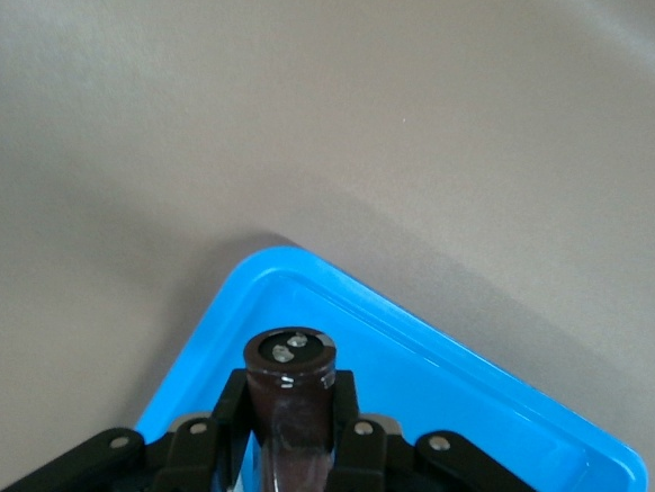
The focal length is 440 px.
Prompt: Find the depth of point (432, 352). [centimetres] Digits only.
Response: 27.0

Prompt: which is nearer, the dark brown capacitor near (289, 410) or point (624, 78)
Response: dark brown capacitor near (289, 410)

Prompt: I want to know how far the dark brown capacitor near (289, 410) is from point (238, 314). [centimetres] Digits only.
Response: 13.1

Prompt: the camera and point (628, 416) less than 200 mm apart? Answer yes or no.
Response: No.

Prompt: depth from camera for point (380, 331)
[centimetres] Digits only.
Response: 29.3

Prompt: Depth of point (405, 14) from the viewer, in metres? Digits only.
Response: 0.266

